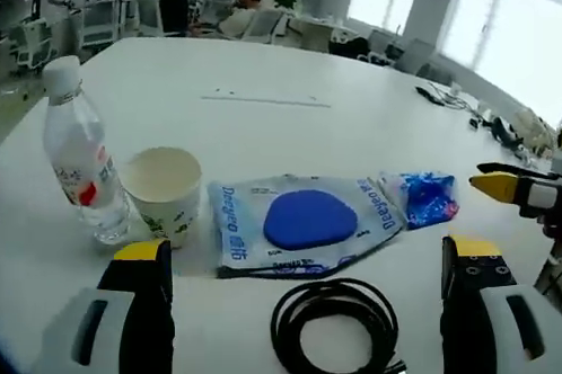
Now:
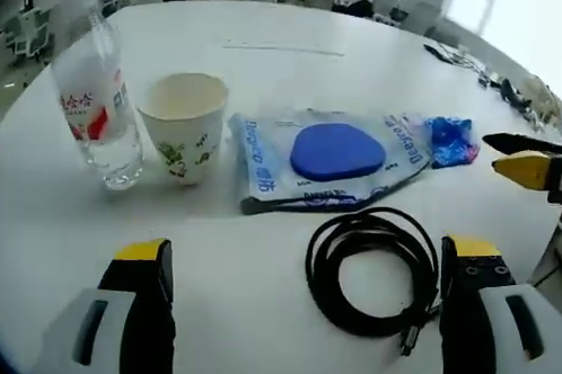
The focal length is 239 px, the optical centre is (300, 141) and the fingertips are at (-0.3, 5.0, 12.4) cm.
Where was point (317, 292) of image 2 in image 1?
[280, 350]
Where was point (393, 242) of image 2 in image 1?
[355, 309]
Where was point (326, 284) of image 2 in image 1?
[288, 343]
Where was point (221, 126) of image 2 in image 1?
[199, 196]
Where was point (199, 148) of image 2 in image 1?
[176, 221]
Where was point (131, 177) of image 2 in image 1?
[120, 234]
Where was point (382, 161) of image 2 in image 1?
[353, 229]
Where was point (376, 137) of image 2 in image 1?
[349, 204]
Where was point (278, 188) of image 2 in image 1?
[249, 257]
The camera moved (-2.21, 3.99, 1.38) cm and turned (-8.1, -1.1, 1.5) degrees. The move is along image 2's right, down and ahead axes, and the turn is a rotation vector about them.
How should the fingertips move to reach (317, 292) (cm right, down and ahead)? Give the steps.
Match in image 1: (280, 350)
Lens distortion: too large to triangulate
Depth ≈ 14.6 cm
Right of the camera ≈ 1.2 cm
Down from the camera ≈ 10.8 cm
Offset = (right, down, depth) − fingertips = (1.2, 10.8, 14.6) − (-0.3, 5.0, 12.4) = (1.5, 5.8, 2.2) cm
Between the fingers? no
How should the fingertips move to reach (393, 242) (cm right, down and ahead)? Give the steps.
Match in image 1: (355, 309)
Lens distortion: significant, but it mostly cancels in the depth
Corrected for the turn = (355, 309) rotated by (8.1, 1.1, -1.5) degrees = (359, 262)
Shift in x = 359 − 393 = -34 px
Pixels from centre = 359 − 300 = 59 px
Depth = (focal length × move right − pixels from centre × move ahead) ÷ shift = (239 × (-2.21) − 59 × 1.38) ÷ (-34) = (-528.19 − 81.42) ÷ (-34) = -609.61 ÷ (-34) = 17.9 cm
Right of the camera ≈ 7.9 cm
Down from the camera ≈ 8.6 cm
Offset = (right, down, depth) − fingertips = (7.9, 8.6, 17.9) − (-0.3, 5.0, 12.4) = (8.2, 3.6, 5.5) cm
Between the fingers? no
